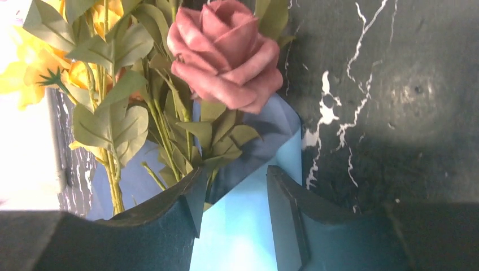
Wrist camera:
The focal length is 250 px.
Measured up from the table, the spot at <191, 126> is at 4 centimeters.
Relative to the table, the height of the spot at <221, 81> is 5 centimeters.
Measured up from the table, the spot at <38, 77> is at 8 centimeters.
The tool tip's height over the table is 2 centimeters.
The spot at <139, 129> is 3 centimeters above the table.
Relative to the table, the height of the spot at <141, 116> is 3 centimeters.
